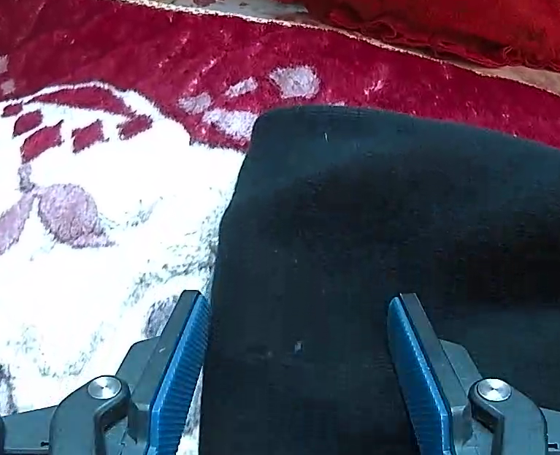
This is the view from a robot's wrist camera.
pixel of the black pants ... (478,274)
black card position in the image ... Not in the image
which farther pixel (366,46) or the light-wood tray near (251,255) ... Not in view
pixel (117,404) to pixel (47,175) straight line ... 18.1 centimetres
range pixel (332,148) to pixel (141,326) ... 9.6 centimetres
